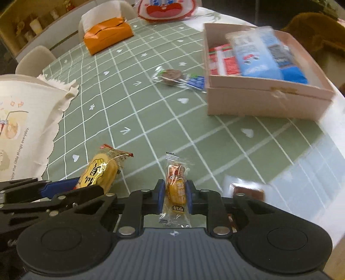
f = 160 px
What's the 3D distance the loose wrapped candy at pixel (172, 75) to the white-and-red cartoon bag at pixel (166, 8)?
[A] 354 millimetres
[B] 168 millimetres
-> A
What's the depth to the pink box at pixel (258, 101)?
[A] 1231 millimetres
[B] 651 millimetres
[C] 345 millimetres
[D] 182 millimetres
-> D
Checking: how far is point (74, 95) from my camera right now?
[A] 177 millimetres
[B] 313 millimetres
-> B
From the camera, how far is point (114, 84)?
[A] 301 millimetres
[B] 576 millimetres
-> A
what is the distance from camera to the orange tissue box at pixel (107, 35) minus the distance to the loose wrapped candy at pixel (172, 75)
[A] 115 millimetres
[B] 166 millimetres
-> A
the depth at point (92, 79)?
[A] 51 millimetres
[B] 332 millimetres
[C] 95 millimetres
[D] 178 millimetres
-> B
